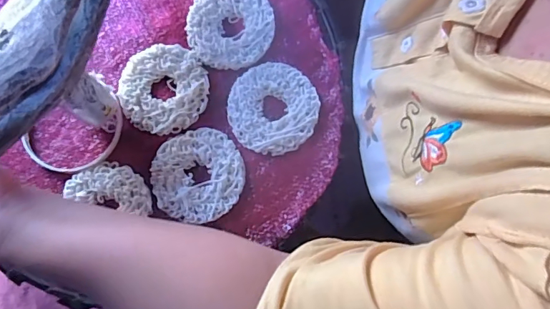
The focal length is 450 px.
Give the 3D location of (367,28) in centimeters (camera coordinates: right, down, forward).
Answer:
(7.2, -9.8, 35.5)

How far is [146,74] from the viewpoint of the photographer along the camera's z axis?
397 mm

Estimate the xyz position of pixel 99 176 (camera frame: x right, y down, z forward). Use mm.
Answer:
(-150, 19, 378)

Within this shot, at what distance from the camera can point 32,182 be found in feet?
1.244

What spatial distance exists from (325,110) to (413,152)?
123 mm

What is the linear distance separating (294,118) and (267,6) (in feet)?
0.349

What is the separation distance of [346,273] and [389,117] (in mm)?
127

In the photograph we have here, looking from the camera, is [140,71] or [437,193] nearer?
[437,193]

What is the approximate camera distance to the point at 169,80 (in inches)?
15.83

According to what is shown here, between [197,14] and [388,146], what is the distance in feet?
0.693

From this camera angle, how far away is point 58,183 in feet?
1.249

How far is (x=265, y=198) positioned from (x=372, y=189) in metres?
0.090

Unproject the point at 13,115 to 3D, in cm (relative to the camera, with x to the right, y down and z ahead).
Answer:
(-17.7, -2.6, 29.4)

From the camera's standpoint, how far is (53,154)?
0.387 m

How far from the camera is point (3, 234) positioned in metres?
0.277

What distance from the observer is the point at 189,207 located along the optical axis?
0.373 m

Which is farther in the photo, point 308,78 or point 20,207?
point 308,78

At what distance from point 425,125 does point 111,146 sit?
10.14 inches

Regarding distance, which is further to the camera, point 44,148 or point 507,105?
point 44,148

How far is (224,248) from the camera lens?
297 millimetres

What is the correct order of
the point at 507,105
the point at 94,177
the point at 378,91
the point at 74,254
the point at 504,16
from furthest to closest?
the point at 94,177 → the point at 378,91 → the point at 74,254 → the point at 504,16 → the point at 507,105

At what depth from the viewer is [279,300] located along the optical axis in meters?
0.254

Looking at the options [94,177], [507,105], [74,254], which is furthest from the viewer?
[94,177]
